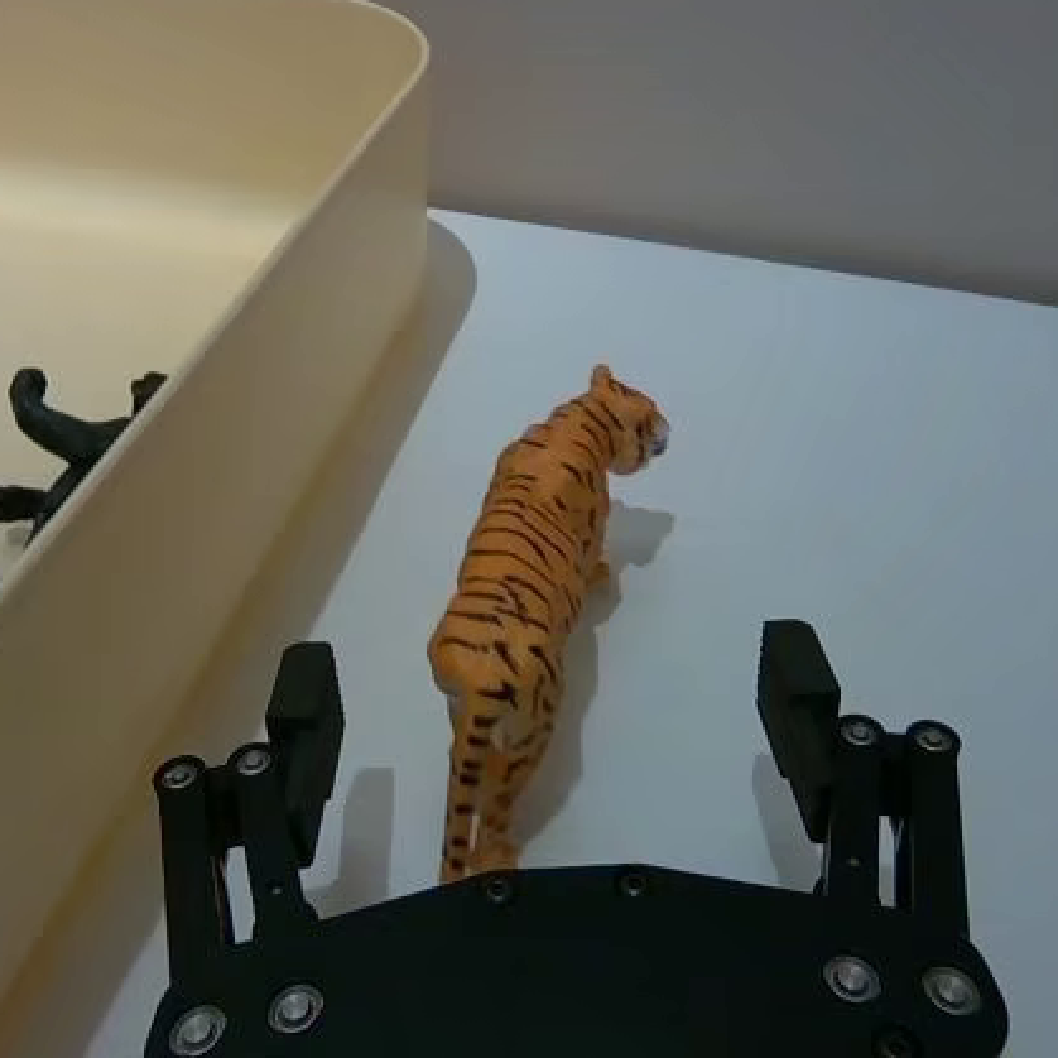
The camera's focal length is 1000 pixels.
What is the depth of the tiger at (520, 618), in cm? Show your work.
Actual size ≈ 10.1 cm
Endpoints: (444, 832), (609, 370)
Apparent size = √((609 − 444)² + (832 − 370)²) = 491 px
Depth = focal length × actual size / apparent size = 1000 × 10.1 / 491 = 20.6 cm
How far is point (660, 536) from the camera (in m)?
0.25
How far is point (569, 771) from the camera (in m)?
0.21
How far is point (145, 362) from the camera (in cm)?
30.1
